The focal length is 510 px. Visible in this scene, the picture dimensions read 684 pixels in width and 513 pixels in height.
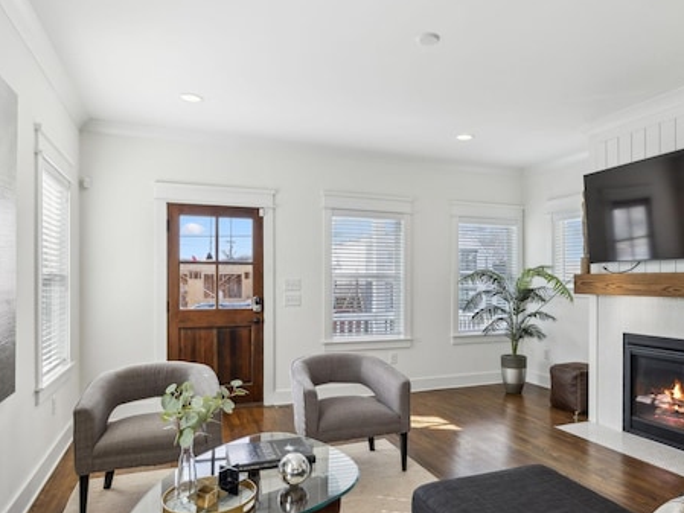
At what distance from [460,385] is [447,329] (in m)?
0.68

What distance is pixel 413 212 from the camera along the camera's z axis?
18.9ft

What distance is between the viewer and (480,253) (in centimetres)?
610

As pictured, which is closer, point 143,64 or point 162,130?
point 143,64

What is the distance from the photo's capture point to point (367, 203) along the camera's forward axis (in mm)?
5580

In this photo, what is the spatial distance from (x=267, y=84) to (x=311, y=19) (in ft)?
3.35

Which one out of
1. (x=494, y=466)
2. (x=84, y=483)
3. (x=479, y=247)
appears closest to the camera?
(x=84, y=483)

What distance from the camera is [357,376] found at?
3766 mm

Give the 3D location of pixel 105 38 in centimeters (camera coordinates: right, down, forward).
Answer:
(-135, -125, 317)

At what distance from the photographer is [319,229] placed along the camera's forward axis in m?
5.41

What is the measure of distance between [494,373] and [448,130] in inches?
118

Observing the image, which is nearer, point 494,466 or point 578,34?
point 578,34

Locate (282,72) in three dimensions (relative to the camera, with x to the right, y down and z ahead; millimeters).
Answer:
(-384, -1220, 3531)

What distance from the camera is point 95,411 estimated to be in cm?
273

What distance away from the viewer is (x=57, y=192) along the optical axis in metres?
3.89

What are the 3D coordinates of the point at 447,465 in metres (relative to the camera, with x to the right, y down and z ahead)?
(0.72, 1.43, 3.40)

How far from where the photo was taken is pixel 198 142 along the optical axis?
5071 millimetres

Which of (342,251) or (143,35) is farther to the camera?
(342,251)

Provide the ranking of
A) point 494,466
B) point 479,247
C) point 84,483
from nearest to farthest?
point 84,483
point 494,466
point 479,247

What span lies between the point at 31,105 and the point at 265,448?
2.36m

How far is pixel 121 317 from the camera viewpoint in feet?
15.7

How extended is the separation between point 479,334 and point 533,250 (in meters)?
1.22

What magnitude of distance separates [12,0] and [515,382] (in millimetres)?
5139
